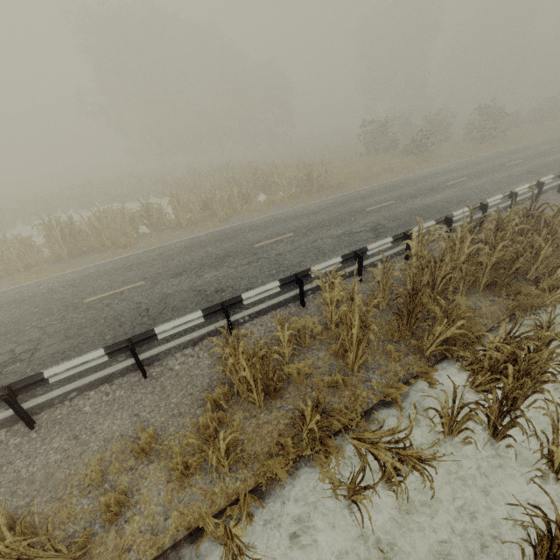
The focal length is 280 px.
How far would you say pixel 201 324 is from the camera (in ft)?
23.2

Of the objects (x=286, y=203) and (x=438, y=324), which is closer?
(x=438, y=324)

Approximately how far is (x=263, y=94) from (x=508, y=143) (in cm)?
3363

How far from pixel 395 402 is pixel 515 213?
626 cm

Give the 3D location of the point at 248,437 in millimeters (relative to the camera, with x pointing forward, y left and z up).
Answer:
(4586, 509, -2572)

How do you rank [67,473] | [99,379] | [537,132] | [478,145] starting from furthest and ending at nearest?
[537,132] → [478,145] → [99,379] → [67,473]

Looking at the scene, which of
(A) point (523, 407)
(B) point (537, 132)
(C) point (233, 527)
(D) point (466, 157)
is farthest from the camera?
(B) point (537, 132)

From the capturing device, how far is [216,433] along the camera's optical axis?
4.69 metres

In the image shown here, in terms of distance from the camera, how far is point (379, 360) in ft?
18.5

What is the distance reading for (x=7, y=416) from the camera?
17.5 ft

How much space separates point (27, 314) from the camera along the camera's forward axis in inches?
328

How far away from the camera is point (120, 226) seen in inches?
581

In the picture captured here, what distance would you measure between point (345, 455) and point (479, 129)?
33.9 metres

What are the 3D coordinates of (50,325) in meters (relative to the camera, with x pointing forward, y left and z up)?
(7.69, 6.31, -1.24)

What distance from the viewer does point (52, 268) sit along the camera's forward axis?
12.2 metres

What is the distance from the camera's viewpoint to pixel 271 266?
926 cm

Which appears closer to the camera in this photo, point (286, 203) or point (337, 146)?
point (286, 203)

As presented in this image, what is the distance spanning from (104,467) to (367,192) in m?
15.9

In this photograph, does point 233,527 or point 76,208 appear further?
point 76,208

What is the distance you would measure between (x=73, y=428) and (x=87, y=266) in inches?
323

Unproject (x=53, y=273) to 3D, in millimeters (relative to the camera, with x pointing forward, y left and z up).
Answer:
(11320, 9145, 265)

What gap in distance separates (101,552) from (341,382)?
13.2 ft

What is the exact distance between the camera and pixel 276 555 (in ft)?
12.5
